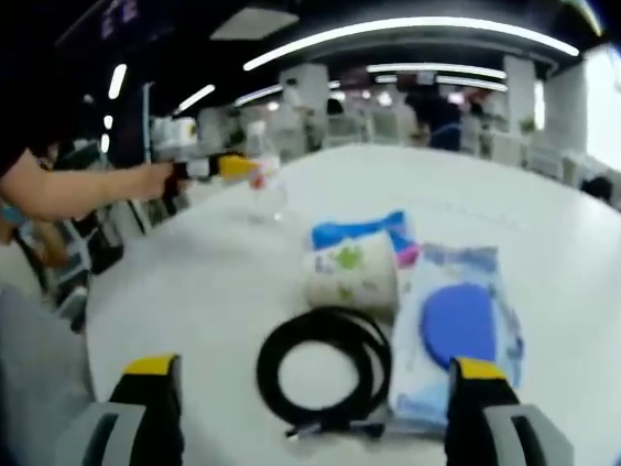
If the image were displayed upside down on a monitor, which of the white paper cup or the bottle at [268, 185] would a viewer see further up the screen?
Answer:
the white paper cup
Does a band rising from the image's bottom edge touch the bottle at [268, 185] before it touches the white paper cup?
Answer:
no
